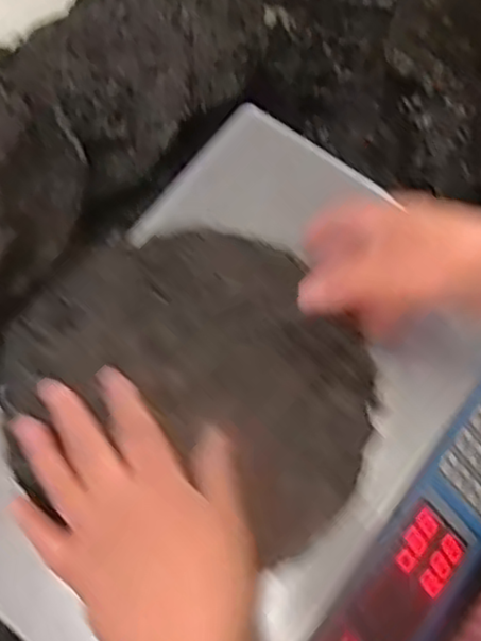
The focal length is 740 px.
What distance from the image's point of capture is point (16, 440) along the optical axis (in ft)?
1.388

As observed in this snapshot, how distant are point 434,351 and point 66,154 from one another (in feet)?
1.112

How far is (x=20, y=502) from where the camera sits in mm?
419

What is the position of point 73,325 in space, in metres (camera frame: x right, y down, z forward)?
(-0.097, 0.002, 0.442)

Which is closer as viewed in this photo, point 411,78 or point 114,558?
point 114,558

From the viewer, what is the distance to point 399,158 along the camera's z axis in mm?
604

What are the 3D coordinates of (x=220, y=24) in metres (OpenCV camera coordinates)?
(-0.020, -0.291, 0.707)

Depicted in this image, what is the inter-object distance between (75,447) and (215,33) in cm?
46.2

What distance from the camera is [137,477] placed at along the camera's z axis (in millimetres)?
391

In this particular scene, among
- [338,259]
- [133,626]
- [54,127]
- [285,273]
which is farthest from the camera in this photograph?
[54,127]

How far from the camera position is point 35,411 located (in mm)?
426

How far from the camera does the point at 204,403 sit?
0.417 meters

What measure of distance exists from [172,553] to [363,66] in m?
0.475

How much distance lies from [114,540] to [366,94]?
0.443 meters

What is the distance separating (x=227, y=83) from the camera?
0.682 m

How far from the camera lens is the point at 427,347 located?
0.462 metres

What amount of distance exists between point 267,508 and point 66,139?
36.1 centimetres

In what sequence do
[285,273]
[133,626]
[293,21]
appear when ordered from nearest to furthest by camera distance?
[133,626]
[285,273]
[293,21]

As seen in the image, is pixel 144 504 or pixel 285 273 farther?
pixel 285 273

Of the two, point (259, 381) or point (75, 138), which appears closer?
point (259, 381)

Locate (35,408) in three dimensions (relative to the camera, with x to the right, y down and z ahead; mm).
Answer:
(-114, 48, 427)

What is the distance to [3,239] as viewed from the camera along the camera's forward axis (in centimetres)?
57.0

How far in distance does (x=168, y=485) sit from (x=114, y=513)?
30 mm
